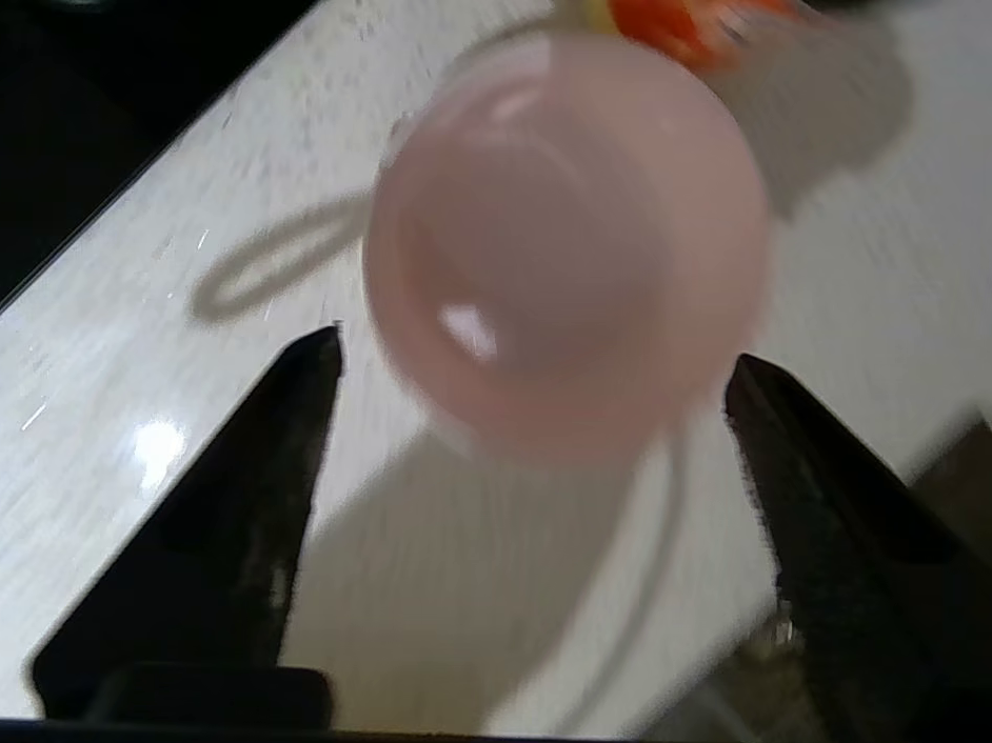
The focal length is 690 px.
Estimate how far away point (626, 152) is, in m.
0.245
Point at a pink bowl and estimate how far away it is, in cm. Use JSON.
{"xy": [567, 256], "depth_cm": 25.4}
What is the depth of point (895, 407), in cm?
31.7
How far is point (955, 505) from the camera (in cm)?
33.5
